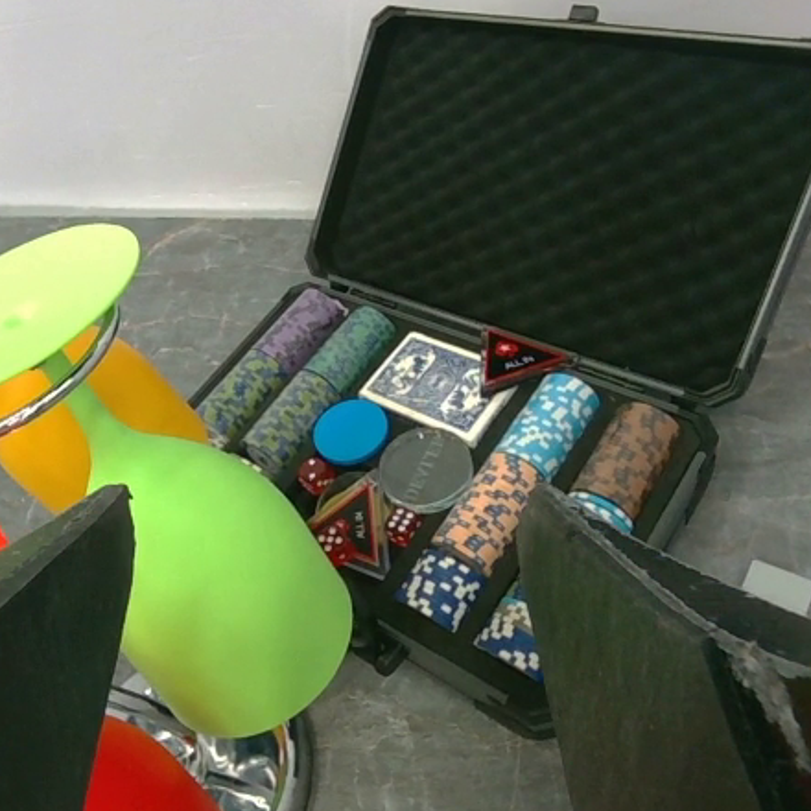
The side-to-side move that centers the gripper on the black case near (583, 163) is 16.6 cm right.
